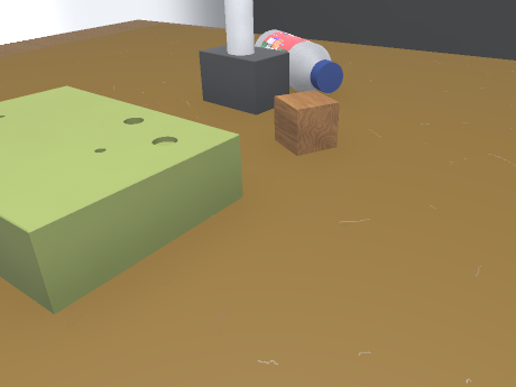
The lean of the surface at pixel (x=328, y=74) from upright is 0°.
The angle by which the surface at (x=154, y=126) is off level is 0°.
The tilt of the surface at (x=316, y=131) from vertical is 0°.
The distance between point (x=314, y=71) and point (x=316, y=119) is 5 inches.
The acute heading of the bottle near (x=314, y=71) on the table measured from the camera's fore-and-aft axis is 23°.
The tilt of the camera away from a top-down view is 61°.
